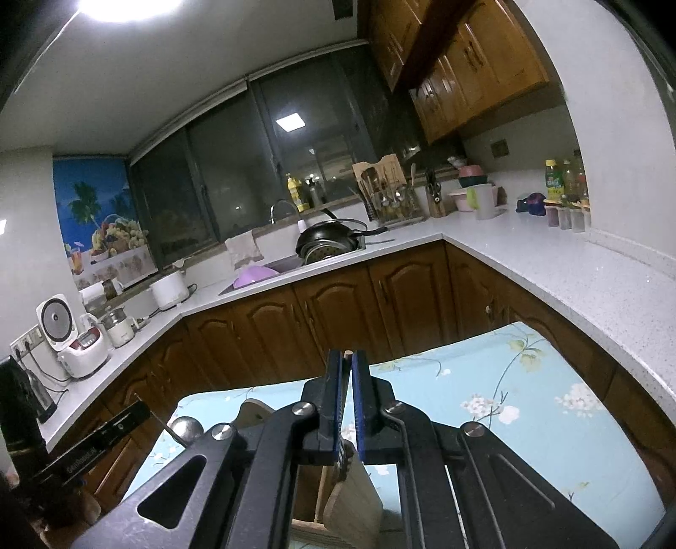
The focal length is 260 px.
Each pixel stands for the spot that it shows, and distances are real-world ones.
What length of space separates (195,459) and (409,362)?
403 millimetres

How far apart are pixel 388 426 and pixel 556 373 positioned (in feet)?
1.15

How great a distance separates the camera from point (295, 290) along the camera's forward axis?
109.7 cm

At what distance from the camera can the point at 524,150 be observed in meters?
0.83

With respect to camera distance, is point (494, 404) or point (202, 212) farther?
point (202, 212)

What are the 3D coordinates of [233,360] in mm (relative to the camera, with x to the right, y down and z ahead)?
(-564, 365, 1235)

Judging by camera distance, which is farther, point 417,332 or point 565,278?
point 417,332

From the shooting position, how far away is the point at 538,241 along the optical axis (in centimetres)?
57.4

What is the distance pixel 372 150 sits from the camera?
1518 mm

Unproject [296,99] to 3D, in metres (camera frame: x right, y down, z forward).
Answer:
(-0.309, -1.311, 1.418)

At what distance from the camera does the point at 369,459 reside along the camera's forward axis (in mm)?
64

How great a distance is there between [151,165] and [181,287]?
1.12 m

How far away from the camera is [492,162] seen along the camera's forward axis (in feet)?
3.77

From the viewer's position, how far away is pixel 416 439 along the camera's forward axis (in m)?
0.06

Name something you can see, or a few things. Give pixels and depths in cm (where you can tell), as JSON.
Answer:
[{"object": "holder", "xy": [355, 490], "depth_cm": 14.5}, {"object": "rice cooker", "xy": [80, 341]}, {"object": "wooden chopstick", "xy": [347, 354]}]

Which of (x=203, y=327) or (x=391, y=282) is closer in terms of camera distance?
(x=391, y=282)

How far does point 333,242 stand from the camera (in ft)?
3.64

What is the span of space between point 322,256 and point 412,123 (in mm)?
1105
